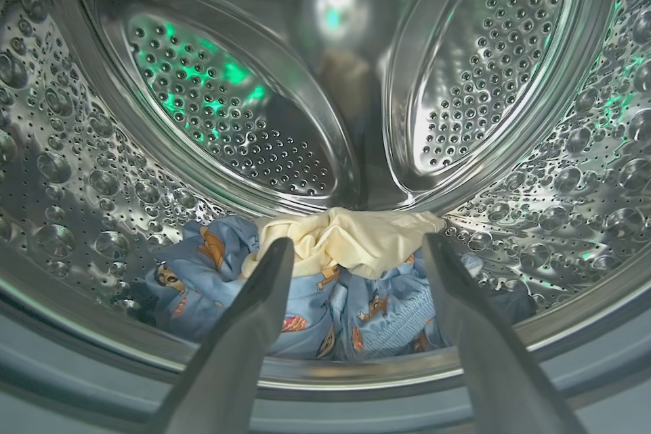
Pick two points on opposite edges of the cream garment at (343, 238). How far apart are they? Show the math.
True size ~ 4.2 cm
Opposite edges: (343, 267), (344, 209)
Size in the image = sqrt((344 - 343)**2 + (267 - 209)**2) = 58 px
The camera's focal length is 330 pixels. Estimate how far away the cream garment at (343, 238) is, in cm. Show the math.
Depth = focal length * true size / size in the image = 330 * 4.2 / 58 = 23.9 cm
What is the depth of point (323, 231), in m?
0.227
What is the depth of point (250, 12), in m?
0.302
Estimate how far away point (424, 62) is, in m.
0.331
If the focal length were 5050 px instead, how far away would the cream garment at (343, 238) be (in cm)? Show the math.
Depth = focal length * true size / size in the image = 5050 * 4.2 / 58 = 365.7 cm
